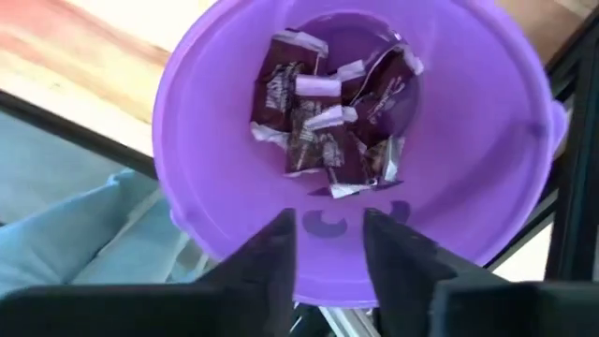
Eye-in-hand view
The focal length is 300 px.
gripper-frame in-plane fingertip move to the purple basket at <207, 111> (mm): 57 to the left, 30 up
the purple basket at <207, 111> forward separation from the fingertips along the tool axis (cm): 5
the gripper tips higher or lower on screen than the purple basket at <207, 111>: lower
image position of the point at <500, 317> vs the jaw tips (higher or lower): lower
